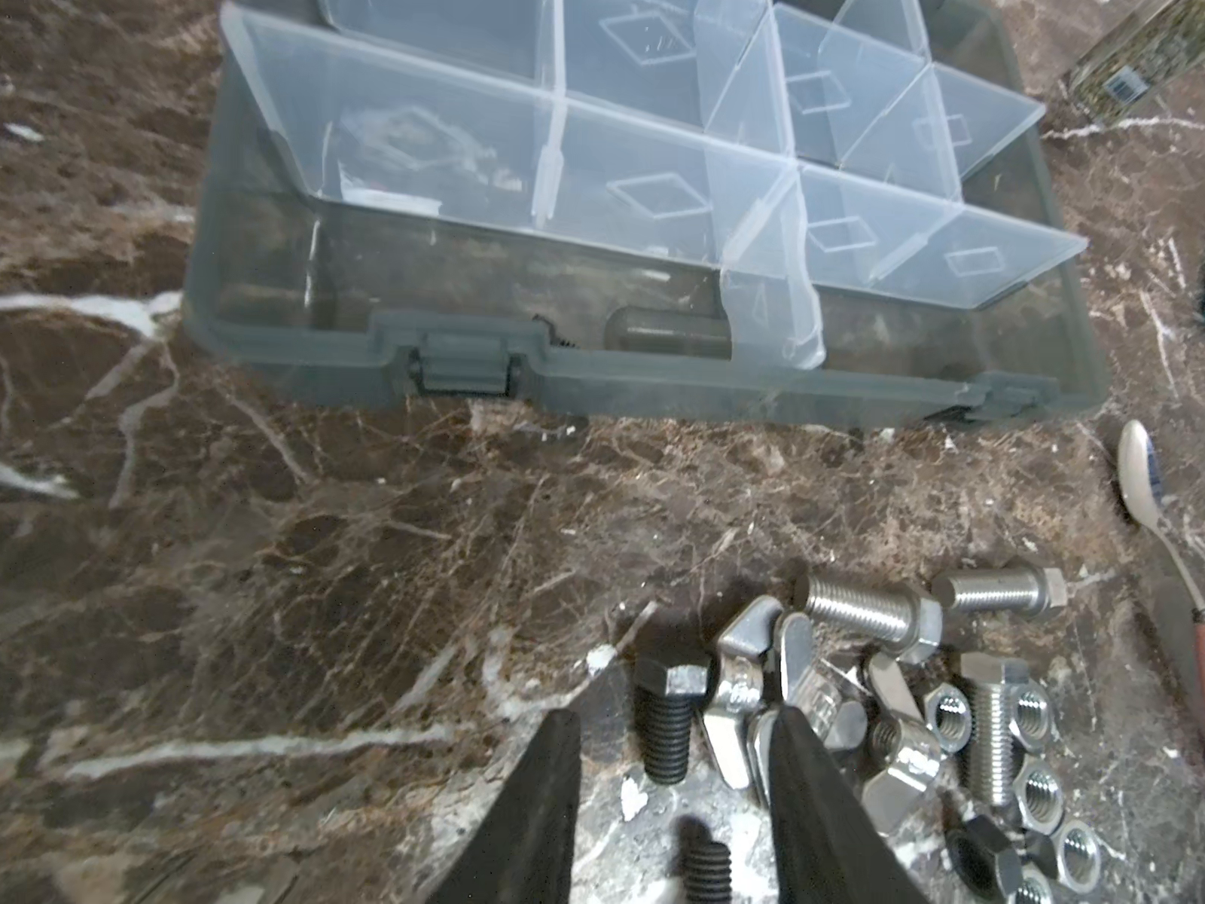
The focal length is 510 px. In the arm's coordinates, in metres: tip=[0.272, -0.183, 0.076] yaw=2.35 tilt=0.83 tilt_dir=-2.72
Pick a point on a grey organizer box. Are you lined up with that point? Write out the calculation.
Grey organizer box: pixel (309, 309)
Spot straight below the gripper: (586, 694)
Gap right in the image: about -0.090 m
Gap up in the image: about 0.106 m
Image right, in the arm's axes = (cos(yaw), sin(yaw)) = (cos(2.35), sin(2.35)) = (-0.703, 0.711)
Image up, in the arm's axes = (-sin(yaw), cos(yaw)) = (-0.711, -0.703)
Move = gap right * image right + gap up * image up = -0.090 * (-0.703, 0.711) + 0.106 * (-0.711, -0.703) = (-0.012, -0.139) m
Goal = tip + move = (0.272, -0.183) + (-0.012, -0.139) = (0.260, -0.322) m
Distance to move = sqrt((-0.012)^2 + (-0.139)^2) = 0.140 m
Lined up (within 0.02 m)? 0.140 >= 0.02, so no
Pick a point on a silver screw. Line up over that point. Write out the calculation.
Silver screw: pixel (1026, 588)
Spot straight below the gripper: (586, 694)
Gap right in the image: about 0.176 m
Gap up in the image: about 0.030 m
Image right, in the arm's axes = (cos(yaw), sin(yaw)) = (cos(2.35), sin(2.35)) = (-0.703, 0.711)
Image up, in the arm's axes = (-sin(yaw), cos(yaw)) = (-0.711, -0.703)
Move = gap right * image right + gap up * image up = 0.176 * (-0.703, 0.711) + 0.030 * (-0.711, -0.703) = (-0.145, 0.104) m
Goal = tip + move = (0.272, -0.183) + (-0.145, 0.104) = (0.127, -0.079) m
Distance to move = sqrt((-0.145)^2 + 0.104^2) = 0.178 m
Lined up before moving (within 0.02 m)? 0.178 >= 0.02, so no
